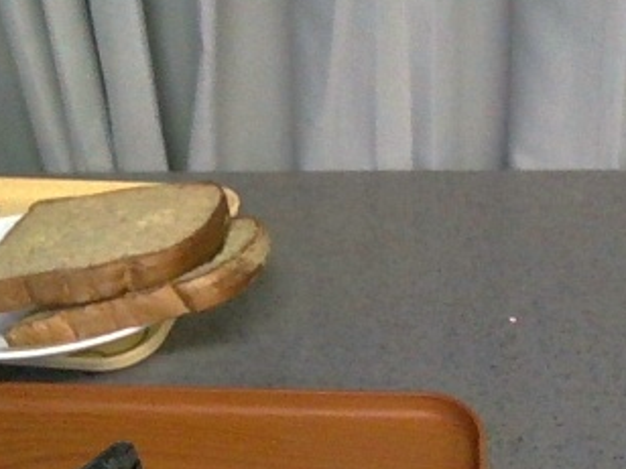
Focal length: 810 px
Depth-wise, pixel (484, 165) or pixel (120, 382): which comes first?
pixel (120, 382)

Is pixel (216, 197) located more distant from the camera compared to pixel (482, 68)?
no

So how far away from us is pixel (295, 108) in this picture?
70.1 centimetres

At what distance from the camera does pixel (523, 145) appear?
67.4 centimetres

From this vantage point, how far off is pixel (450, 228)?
61.6 centimetres

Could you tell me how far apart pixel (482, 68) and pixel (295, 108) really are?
16.0 centimetres

